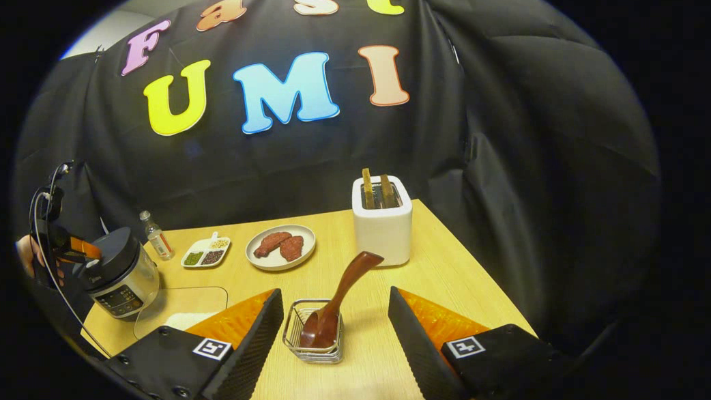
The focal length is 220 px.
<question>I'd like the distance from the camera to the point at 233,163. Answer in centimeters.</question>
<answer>Approximately 71.0 centimeters.</answer>
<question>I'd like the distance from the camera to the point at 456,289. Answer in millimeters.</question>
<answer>Approximately 366 millimeters.</answer>
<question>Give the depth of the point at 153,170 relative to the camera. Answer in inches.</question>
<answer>Approximately 24.2 inches.</answer>
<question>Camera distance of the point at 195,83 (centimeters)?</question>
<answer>Approximately 54.3 centimeters.</answer>
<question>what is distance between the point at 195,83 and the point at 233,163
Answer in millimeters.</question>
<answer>Approximately 417 millimeters.</answer>
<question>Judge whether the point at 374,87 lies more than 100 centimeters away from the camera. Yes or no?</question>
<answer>No.</answer>
